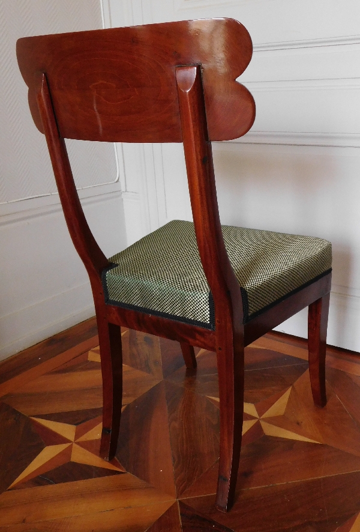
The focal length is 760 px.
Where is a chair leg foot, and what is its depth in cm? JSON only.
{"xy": [230, 426], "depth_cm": 149.7}
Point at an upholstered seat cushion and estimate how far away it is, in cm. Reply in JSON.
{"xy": [185, 281], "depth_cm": 148.6}
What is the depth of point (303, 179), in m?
2.054
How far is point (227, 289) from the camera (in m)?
1.392
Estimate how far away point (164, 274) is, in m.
1.522
